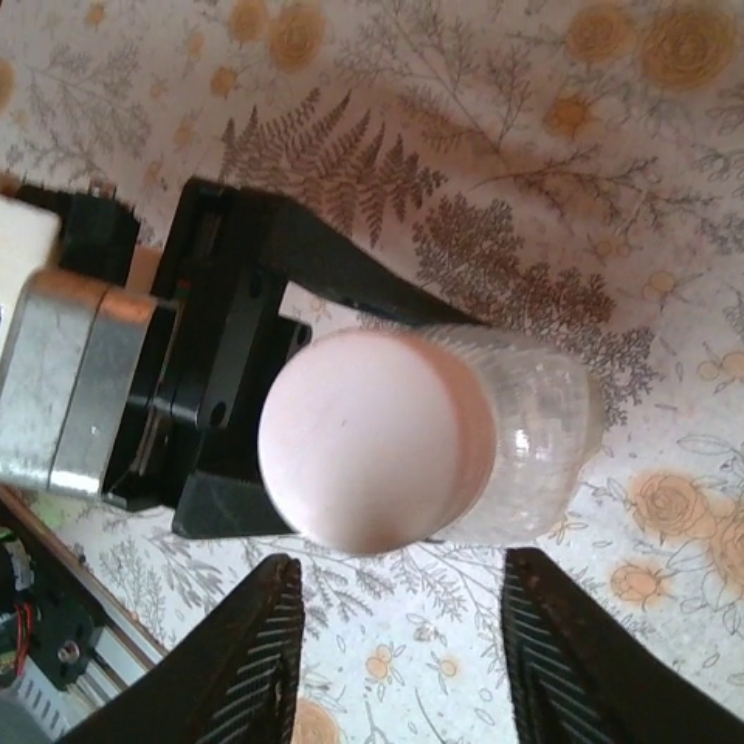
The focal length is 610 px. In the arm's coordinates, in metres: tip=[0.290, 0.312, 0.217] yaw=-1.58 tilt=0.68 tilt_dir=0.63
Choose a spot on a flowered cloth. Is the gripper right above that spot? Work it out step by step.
Flowered cloth: pixel (698, 186)
Where the gripper would land: (592, 465)
Offset right in the picture ≈ 0.050 m
Offset up in the picture ≈ 0.122 m
Picture right, in the arm's axes = (cos(yaw), sin(yaw)) = (cos(-1.58), sin(-1.58)) = (-0.009, -1.000)
Picture up, in the arm's axes = (-sin(yaw), cos(yaw)) = (1.000, -0.009)
Move = offset right · picture right + offset up · picture up = 0.050 · (-0.009, -1.000) + 0.122 · (1.000, -0.009) = (0.122, -0.051) m
Target = tip + move = (0.290, 0.312) + (0.122, -0.051) = (0.412, 0.261) m
Distance to move = √(0.122² + (-0.051)²) = 0.132 m
Lined up (within 0.02 m)? 0.132 ≥ 0.02, so no
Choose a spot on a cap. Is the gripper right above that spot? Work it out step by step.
Cap: pixel (374, 442)
Where the gripper would land: (592, 465)
Offset right in the picture ≈ -0.006 m
Offset up in the picture ≈ 0.021 m
Picture right, in the arm's axes = (cos(yaw), sin(yaw)) = (cos(-1.58), sin(-1.58)) = (-0.009, -1.000)
Picture up, in the arm's axes = (-sin(yaw), cos(yaw)) = (1.000, -0.009)
Move = offset right · picture right + offset up · picture up = -0.006 · (-0.009, -1.000) + 0.021 · (1.000, -0.009) = (0.021, 0.006) m
Target = tip + move = (0.290, 0.312) + (0.021, 0.006) = (0.311, 0.318) m
Distance to move = √(0.021² + 0.006²) = 0.022 m
Lined up (within 0.02 m)? 0.022 ≥ 0.02, so no
